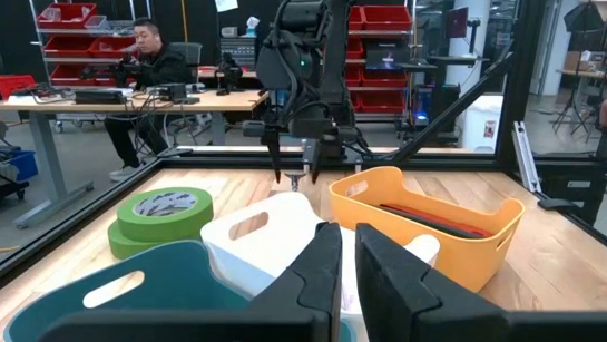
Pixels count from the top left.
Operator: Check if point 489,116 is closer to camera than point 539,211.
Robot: no
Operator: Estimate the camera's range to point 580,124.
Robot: 3.82 meters
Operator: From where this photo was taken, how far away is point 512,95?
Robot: 0.69 meters
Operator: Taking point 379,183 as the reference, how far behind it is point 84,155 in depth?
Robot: 3.23 meters
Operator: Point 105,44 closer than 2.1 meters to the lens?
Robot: no
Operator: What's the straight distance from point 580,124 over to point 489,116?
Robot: 1.29 meters
